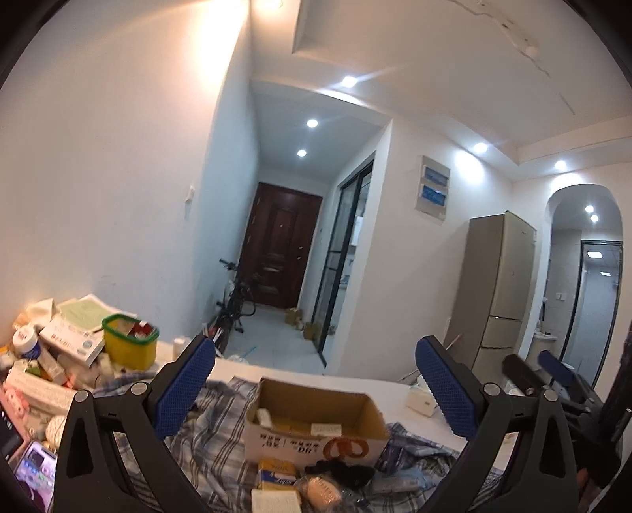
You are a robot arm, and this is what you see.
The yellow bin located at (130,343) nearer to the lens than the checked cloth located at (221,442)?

Nope.

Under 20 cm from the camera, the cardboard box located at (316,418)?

Nope.

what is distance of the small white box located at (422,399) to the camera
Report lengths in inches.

21 in.

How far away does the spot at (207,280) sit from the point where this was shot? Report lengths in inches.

87 in.

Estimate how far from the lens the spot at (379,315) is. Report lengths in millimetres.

1788 mm.

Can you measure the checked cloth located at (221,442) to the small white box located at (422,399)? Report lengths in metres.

0.49 m.

